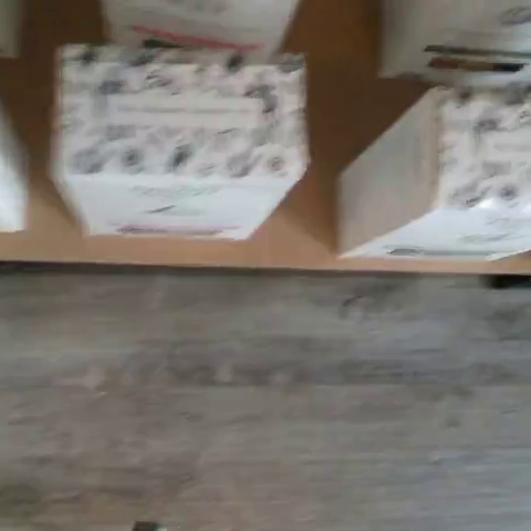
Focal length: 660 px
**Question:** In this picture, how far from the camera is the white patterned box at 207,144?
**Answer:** About 326 millimetres.

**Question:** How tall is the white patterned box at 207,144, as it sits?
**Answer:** About 186 millimetres.

